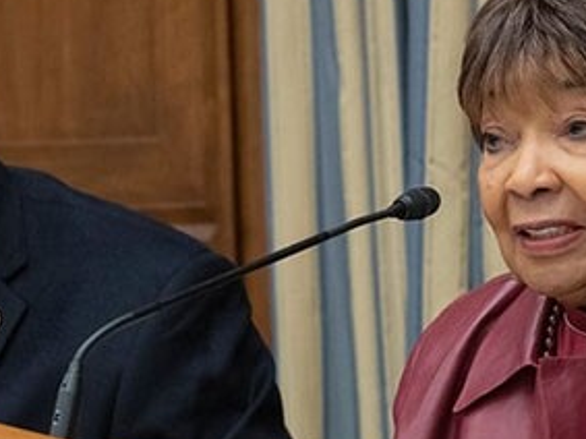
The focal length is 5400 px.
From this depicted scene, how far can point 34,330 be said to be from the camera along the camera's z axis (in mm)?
5591

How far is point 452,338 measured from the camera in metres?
5.18

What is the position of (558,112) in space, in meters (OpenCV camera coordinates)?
(0.23, -0.09, 4.76)

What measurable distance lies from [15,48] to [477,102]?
3.16m

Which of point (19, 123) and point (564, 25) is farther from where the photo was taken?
point (19, 123)

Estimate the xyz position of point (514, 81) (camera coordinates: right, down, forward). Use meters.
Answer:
(0.20, -0.12, 4.75)

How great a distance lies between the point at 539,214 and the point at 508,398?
31 centimetres

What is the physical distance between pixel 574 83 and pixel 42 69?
3268 millimetres

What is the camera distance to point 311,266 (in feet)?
24.1

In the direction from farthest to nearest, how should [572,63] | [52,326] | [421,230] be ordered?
[421,230] > [52,326] > [572,63]

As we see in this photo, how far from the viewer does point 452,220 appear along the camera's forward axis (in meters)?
7.03

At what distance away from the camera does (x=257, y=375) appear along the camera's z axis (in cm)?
560

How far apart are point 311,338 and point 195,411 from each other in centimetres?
196

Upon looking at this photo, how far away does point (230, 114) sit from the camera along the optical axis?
7.80m

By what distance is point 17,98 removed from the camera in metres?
7.96

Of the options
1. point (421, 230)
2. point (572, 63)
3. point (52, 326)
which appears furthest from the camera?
point (421, 230)

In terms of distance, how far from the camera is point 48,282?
5682mm

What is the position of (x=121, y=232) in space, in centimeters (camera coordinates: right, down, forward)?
(-18, 1, 580)

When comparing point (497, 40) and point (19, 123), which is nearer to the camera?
point (497, 40)

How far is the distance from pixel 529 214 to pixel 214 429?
0.75 meters

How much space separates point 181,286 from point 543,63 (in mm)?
980

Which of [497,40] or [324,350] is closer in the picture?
[497,40]

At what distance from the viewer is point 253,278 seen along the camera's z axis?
25.6ft
